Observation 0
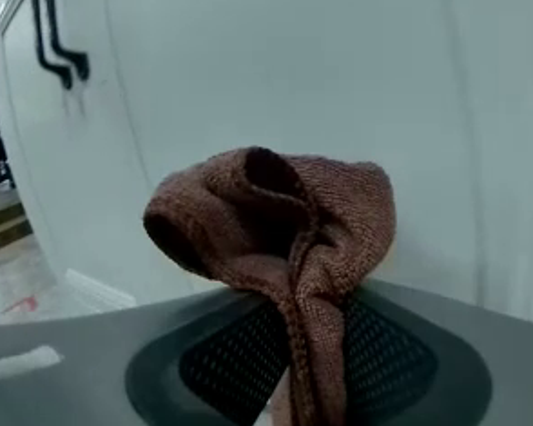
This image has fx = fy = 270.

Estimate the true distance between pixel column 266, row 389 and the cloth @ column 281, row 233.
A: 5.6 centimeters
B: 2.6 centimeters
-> A
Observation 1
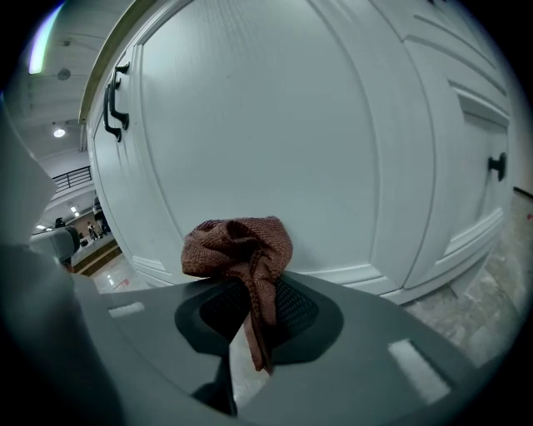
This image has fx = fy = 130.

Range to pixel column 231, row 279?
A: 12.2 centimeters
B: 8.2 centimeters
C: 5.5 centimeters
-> B
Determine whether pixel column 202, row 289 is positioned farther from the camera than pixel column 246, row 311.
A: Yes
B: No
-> B
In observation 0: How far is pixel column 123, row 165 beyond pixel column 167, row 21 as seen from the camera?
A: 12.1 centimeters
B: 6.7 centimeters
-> B
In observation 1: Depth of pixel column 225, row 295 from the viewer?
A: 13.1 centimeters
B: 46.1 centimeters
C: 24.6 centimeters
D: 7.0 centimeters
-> D
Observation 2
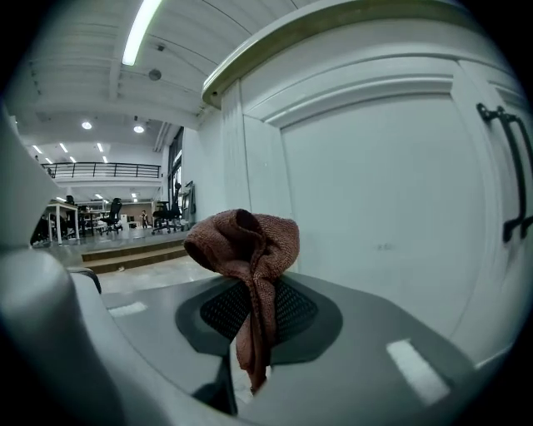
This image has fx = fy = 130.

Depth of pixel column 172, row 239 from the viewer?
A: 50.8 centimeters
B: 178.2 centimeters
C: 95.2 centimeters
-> B
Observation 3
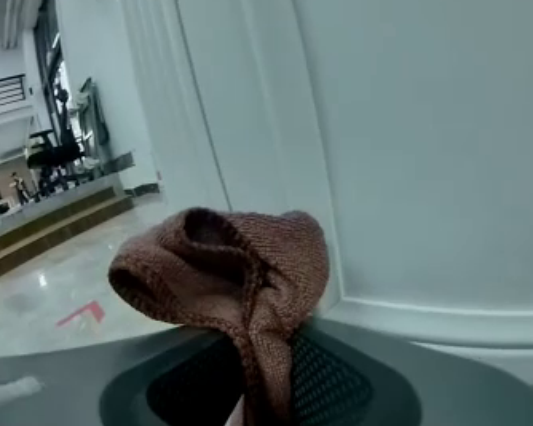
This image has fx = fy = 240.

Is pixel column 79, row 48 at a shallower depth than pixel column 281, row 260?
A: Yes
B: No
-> B
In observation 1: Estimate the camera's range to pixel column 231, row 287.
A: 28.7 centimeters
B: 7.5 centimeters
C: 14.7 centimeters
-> B
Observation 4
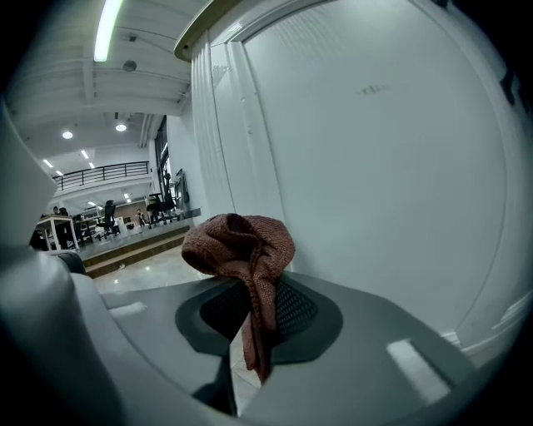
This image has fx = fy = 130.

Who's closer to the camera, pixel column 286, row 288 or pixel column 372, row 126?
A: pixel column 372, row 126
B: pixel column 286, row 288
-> A
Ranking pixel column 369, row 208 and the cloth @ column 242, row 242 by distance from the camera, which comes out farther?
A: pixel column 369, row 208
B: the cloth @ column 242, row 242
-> B
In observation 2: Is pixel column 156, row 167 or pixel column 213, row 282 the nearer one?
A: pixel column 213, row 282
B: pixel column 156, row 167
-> A
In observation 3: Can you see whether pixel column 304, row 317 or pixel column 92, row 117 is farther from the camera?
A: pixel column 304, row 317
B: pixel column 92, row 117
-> B
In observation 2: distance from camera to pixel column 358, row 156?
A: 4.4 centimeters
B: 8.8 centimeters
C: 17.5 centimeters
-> B
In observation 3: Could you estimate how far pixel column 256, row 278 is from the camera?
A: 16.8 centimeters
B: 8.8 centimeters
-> B
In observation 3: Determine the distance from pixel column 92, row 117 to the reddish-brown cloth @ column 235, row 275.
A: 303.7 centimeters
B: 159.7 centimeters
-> A
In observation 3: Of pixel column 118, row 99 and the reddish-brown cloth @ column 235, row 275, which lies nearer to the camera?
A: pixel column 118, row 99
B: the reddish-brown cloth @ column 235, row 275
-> B
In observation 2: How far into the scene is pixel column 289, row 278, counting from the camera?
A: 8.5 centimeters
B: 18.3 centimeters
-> A
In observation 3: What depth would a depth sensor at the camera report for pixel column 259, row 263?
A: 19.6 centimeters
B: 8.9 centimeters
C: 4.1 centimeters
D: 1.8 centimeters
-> B
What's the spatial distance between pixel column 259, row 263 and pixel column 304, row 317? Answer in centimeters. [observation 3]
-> 2.8 centimeters.
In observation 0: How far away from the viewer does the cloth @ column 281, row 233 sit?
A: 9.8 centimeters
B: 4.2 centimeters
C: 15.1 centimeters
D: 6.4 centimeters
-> A
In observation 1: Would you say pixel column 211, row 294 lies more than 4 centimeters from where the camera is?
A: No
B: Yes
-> B
